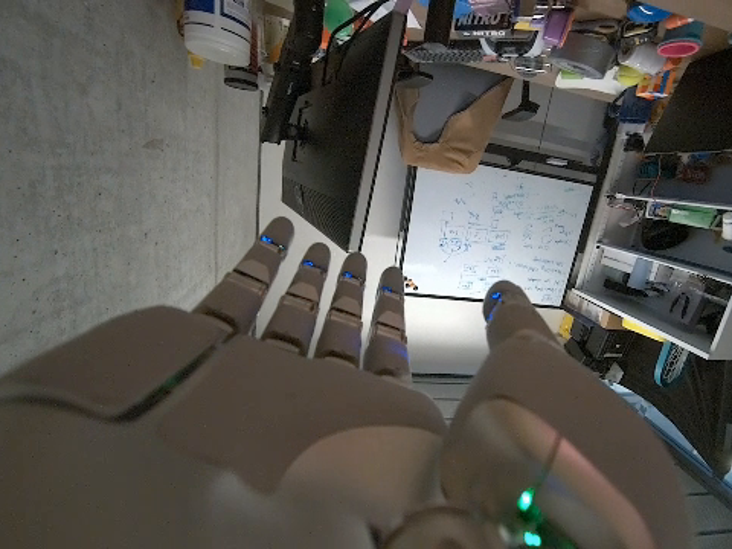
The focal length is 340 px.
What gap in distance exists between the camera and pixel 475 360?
2.492 meters

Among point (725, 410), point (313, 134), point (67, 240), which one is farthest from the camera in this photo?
point (725, 410)

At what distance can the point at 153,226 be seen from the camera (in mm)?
896

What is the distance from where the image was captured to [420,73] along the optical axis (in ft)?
4.462

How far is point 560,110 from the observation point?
202.1cm

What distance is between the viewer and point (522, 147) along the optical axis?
80.22 inches

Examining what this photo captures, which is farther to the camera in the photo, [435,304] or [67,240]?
[435,304]

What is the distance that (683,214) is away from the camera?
1.580 m

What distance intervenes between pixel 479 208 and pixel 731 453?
1759mm

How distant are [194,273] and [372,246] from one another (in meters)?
1.226

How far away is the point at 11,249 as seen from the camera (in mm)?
506

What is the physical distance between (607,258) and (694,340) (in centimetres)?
72.9

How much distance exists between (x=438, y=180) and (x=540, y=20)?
121.0 cm

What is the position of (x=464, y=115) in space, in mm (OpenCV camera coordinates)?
(498, -734, 1659)

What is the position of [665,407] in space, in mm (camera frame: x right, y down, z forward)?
(1806, 743, 1838)

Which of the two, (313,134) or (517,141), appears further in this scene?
(517,141)

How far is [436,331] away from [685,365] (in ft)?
4.861

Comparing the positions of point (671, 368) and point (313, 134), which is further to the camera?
point (671, 368)

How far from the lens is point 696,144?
0.667m

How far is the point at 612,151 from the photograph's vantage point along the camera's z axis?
196.6cm

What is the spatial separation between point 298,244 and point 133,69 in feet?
4.769

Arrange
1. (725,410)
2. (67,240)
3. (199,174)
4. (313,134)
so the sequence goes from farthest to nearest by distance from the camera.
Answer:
(725,410)
(199,174)
(313,134)
(67,240)

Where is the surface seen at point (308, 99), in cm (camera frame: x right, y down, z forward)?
(-12.7, -37.2, 80.7)
